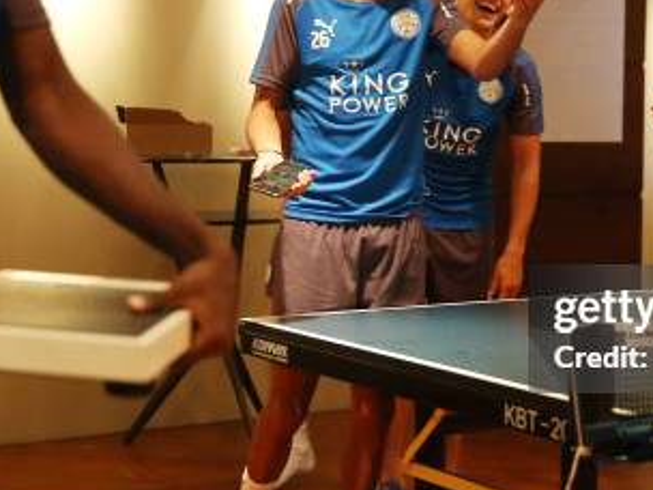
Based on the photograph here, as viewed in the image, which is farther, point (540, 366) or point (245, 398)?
point (245, 398)

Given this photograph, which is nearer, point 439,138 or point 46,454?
point 439,138

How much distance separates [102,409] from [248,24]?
1.71 m

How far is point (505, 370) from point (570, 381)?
1.17ft

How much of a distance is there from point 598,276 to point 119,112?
110 inches

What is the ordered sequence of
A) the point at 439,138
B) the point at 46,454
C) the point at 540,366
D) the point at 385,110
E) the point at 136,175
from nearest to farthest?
the point at 136,175, the point at 540,366, the point at 385,110, the point at 439,138, the point at 46,454

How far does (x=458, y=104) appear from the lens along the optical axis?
4.89 m

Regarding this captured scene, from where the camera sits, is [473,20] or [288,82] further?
[473,20]

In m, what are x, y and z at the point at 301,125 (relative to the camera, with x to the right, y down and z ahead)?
(-0.07, -0.32, 4.19)

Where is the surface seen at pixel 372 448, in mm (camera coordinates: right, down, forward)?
(118, 515, 3948)

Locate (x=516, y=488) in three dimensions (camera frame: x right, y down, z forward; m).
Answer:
(0.67, 0.86, 5.47)

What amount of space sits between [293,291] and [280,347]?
81 centimetres

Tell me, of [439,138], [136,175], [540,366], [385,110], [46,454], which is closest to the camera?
[136,175]

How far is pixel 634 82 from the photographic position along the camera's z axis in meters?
7.57

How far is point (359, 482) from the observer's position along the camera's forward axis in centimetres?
394

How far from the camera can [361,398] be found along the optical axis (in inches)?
156

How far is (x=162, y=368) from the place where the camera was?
1216 mm

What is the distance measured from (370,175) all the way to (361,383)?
1150 millimetres

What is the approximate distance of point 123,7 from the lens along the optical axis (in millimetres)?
6299

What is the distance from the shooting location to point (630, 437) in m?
2.44

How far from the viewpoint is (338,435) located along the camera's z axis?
6469 millimetres

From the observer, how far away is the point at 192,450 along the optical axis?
20.2ft

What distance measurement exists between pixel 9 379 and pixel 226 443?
90cm
